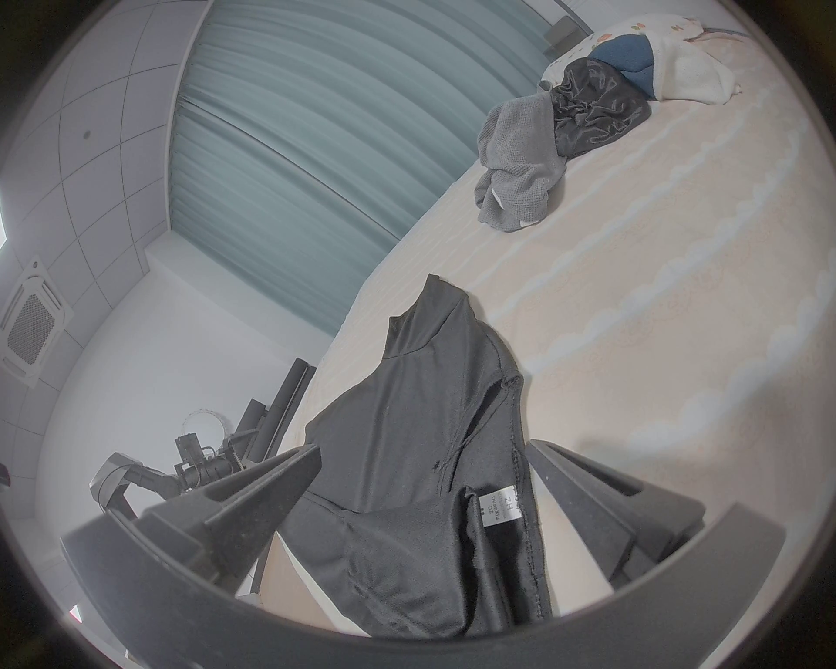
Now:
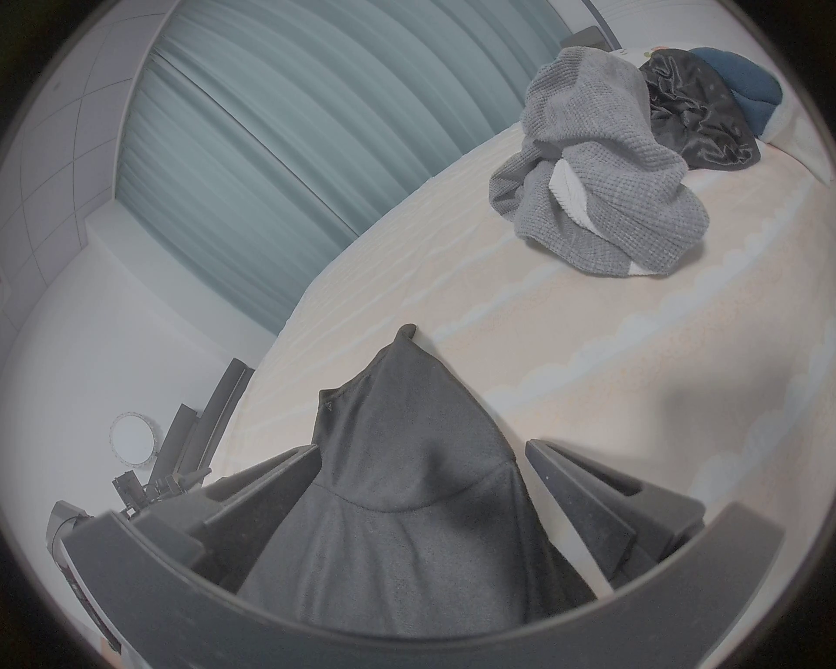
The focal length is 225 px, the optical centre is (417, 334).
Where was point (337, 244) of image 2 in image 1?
[381, 248]
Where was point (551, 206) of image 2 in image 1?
[492, 204]
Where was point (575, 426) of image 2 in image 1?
[492, 286]
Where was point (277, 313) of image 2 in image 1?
[334, 317]
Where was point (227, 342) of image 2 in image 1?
[290, 345]
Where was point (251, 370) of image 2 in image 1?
[313, 367]
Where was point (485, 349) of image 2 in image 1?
[467, 275]
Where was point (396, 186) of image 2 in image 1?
[425, 192]
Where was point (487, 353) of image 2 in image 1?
[467, 276]
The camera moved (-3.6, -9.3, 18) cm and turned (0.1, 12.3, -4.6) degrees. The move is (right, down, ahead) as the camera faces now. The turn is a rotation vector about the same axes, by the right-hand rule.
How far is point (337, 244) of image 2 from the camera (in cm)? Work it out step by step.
In image 1: (381, 248)
Lens distortion: small
Without the rotation = (381, 248) rotated by (-0.1, -12.3, 4.6) degrees = (337, 239)
Disparity in y = 239 - 244 = -5 px, too small to triangulate
Estimated depth: about 141.8 cm
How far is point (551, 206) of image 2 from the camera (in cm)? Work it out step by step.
In image 1: (492, 204)
Lens distortion: too large to triangulate
Estimated depth: about 13.5 cm
